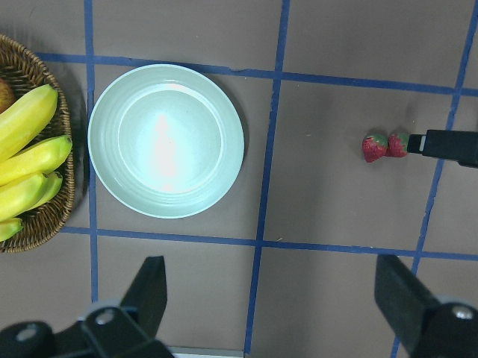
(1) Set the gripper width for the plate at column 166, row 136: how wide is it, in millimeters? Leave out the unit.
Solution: 197
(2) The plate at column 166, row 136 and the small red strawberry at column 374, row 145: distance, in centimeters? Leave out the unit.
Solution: 27.0
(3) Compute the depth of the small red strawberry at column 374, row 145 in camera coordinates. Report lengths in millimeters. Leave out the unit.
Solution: 449
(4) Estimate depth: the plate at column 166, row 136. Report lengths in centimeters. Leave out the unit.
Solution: 45.9
